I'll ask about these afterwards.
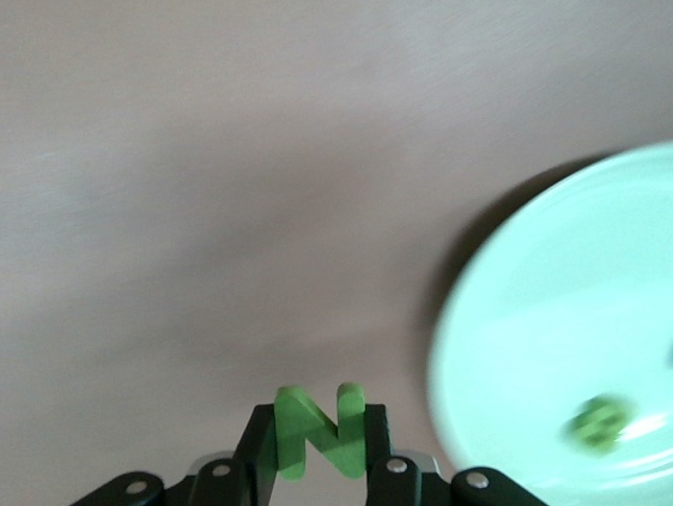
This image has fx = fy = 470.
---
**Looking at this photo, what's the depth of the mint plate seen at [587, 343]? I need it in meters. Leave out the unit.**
0.23

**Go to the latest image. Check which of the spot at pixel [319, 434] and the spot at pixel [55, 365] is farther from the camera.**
spot at pixel [55, 365]

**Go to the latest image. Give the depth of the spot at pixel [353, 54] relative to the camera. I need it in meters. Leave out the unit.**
0.20

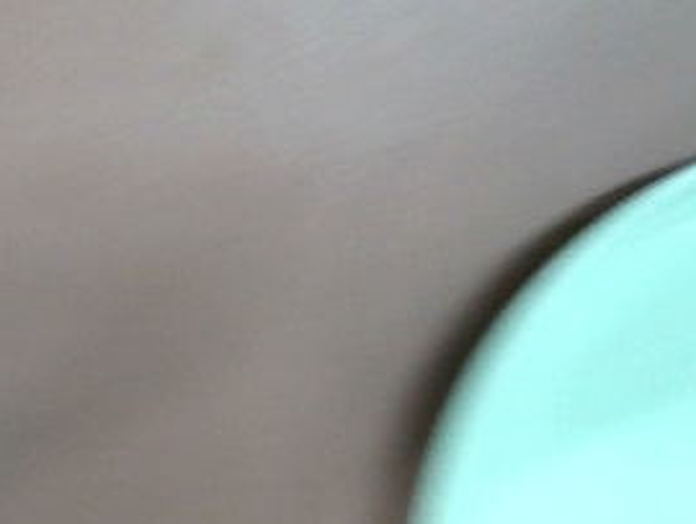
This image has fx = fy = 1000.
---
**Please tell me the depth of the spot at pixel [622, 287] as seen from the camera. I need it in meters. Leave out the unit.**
0.24

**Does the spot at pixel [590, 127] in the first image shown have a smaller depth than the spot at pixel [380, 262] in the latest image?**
Yes.

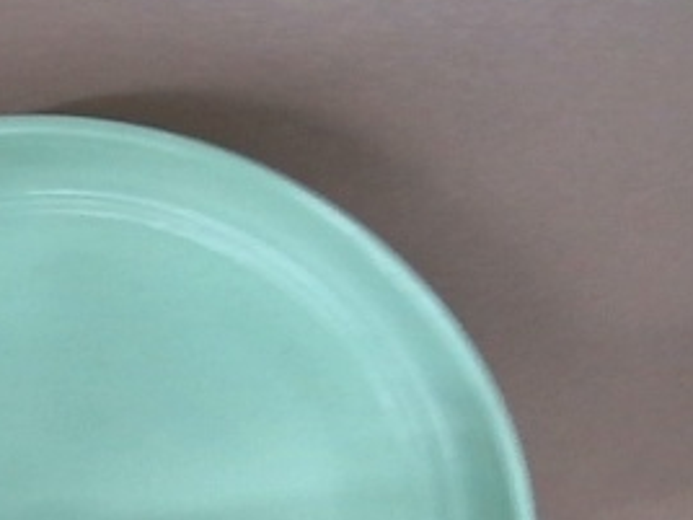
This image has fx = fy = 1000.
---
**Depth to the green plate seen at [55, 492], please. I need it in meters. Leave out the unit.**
0.22

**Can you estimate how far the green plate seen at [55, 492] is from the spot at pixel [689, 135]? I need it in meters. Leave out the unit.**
0.16

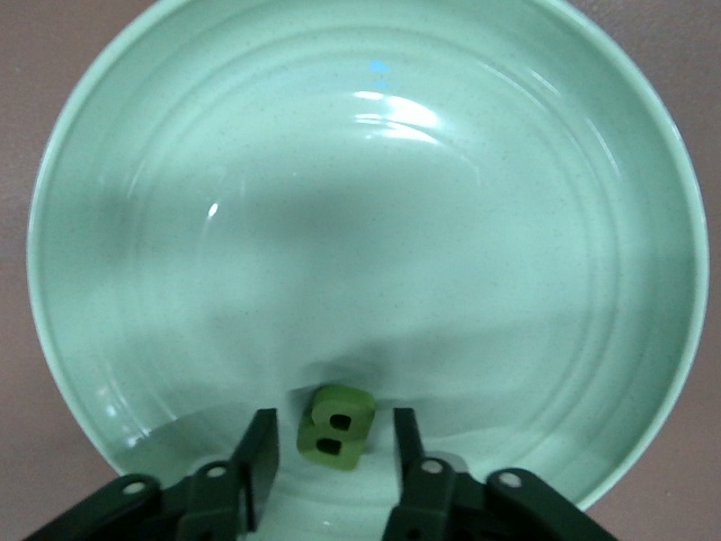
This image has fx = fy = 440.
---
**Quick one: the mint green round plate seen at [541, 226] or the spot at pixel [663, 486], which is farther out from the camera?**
spot at pixel [663, 486]

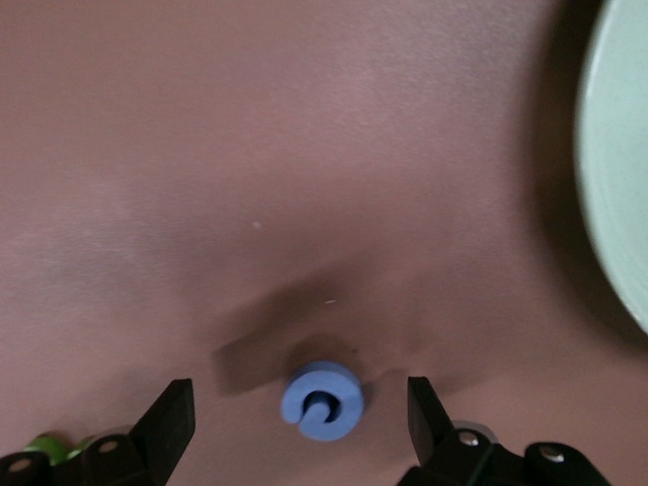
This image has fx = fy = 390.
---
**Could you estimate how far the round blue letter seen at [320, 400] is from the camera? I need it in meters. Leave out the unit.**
0.15

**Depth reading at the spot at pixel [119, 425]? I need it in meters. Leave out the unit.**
0.17

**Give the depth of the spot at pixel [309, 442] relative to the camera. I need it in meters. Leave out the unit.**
0.17

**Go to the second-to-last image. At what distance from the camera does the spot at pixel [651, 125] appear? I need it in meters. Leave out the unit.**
0.11

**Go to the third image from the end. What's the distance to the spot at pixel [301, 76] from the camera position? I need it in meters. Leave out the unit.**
0.21

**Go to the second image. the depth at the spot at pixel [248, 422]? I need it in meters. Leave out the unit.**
0.24

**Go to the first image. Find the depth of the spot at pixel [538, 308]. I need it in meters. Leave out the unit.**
0.22

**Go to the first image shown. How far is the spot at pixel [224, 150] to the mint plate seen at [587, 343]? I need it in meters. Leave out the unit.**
0.20

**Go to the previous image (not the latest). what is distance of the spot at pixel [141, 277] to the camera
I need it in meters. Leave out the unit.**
0.15

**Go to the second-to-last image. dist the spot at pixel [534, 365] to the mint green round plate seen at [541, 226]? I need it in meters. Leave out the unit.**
0.05

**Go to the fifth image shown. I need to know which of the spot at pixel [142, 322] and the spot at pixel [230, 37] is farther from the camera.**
spot at pixel [142, 322]

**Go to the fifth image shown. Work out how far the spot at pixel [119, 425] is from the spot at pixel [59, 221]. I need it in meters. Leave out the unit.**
0.09

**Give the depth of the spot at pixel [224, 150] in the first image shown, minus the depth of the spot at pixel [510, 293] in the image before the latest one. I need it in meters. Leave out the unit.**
0.06

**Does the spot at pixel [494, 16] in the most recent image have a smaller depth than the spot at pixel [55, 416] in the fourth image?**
Yes.

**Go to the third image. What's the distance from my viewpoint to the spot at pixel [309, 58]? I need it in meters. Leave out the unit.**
0.21

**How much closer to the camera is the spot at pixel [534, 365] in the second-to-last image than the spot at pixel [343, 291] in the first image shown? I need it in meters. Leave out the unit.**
0.08

